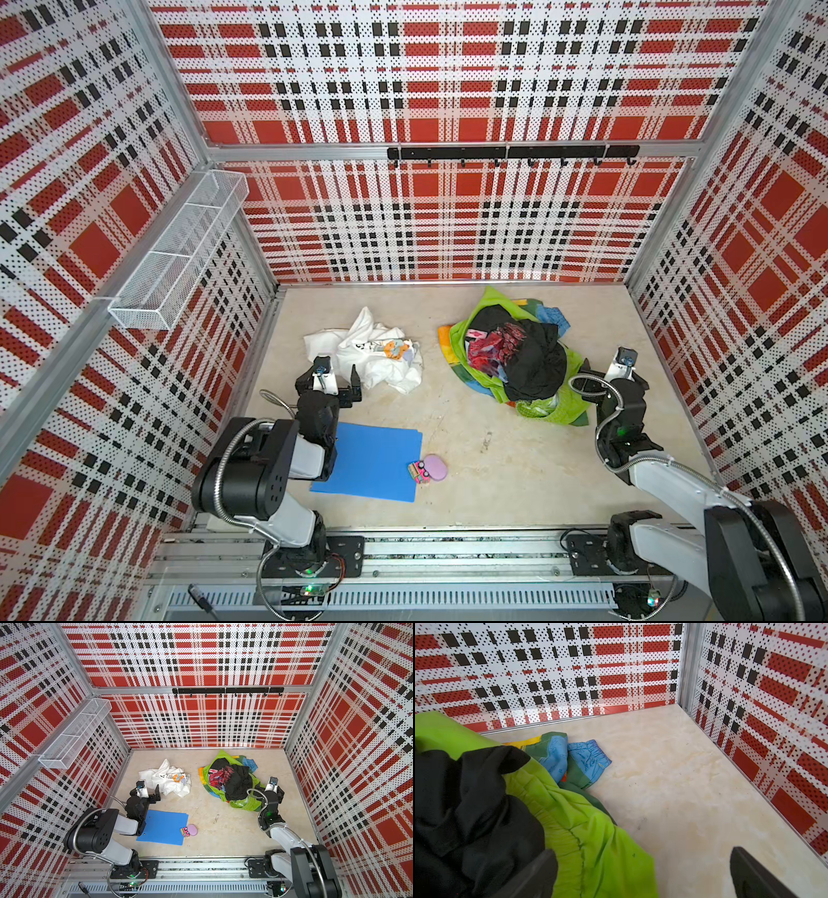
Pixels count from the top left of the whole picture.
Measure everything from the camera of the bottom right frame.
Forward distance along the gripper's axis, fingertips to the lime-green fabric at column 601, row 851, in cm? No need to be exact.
6 centimetres

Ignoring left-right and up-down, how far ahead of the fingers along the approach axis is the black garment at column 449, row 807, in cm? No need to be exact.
4 centimetres

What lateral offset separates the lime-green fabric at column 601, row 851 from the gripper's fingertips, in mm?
left: 42 millimetres

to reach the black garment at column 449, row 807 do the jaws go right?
no

